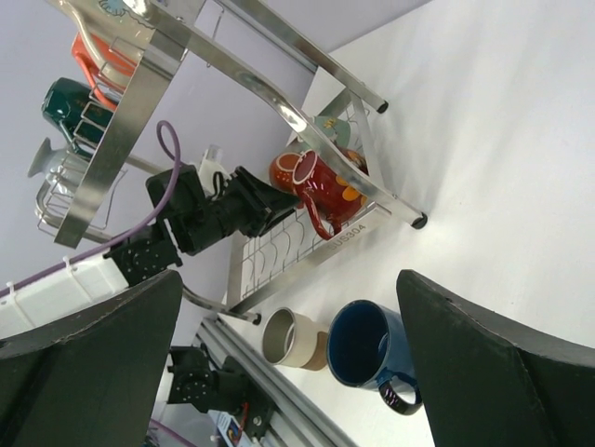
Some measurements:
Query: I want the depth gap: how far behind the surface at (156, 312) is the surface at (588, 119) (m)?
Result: 0.24
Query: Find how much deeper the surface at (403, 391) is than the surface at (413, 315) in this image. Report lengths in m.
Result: 0.23
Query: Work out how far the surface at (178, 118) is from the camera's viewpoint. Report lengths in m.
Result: 0.84
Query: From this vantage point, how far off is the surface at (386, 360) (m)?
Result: 0.34
